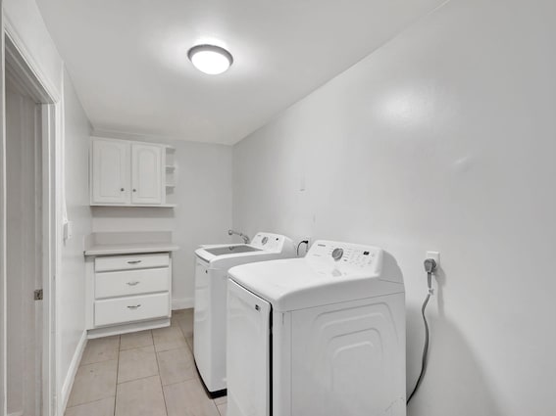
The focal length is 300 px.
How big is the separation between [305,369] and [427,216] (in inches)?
35.1

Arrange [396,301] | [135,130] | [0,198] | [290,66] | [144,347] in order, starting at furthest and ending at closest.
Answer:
[135,130] → [144,347] → [290,66] → [396,301] → [0,198]

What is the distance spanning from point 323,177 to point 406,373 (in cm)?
131

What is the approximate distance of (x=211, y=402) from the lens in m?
1.99

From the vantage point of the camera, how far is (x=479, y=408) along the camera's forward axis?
1225 millimetres

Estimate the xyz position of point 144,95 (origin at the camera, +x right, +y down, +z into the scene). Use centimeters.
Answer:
(-109, -92, 245)

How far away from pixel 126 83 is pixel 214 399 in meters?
2.34

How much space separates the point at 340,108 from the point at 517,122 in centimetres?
109

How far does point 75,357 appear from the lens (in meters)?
2.31

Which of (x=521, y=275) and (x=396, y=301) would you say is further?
(x=396, y=301)

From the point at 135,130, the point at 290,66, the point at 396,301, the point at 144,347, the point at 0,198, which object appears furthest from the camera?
the point at 135,130

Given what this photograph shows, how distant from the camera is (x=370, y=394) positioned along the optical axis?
1.31m

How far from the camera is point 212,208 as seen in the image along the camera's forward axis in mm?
4052

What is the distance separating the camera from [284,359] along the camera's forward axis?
1.13 m

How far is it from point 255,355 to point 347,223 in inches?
40.1

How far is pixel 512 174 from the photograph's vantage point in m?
1.12

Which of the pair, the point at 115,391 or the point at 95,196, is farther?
the point at 95,196

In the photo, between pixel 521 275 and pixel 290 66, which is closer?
pixel 521 275

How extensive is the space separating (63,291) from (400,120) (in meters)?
2.26

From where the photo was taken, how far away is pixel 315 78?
6.92 feet

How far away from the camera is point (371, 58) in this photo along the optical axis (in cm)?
177

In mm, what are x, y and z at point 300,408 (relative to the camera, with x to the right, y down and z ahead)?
(87, 775, 1150)

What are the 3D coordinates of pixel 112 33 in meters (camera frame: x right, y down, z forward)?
(-0.89, -0.94, 1.60)
